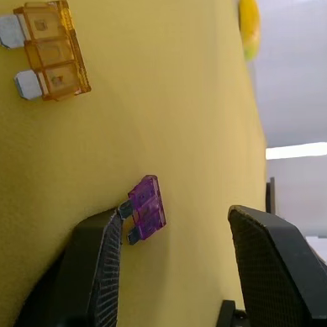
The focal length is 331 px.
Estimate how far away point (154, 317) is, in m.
0.107
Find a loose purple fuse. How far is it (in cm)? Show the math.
Position in the image: (146, 210)
Edge pixels: (136, 184), (147, 236)
Span in the image = √((147 − 136)² + (236 − 184)²) = 53 px
Physical span ≈ 1.6 cm
Depth = focal length × physical span ÷ span in the image = 331 × 1.6 ÷ 53 = 10.0 cm
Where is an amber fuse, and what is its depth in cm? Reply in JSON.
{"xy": [48, 51], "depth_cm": 6.7}
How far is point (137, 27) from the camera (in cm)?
11.3
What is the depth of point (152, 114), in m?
0.121
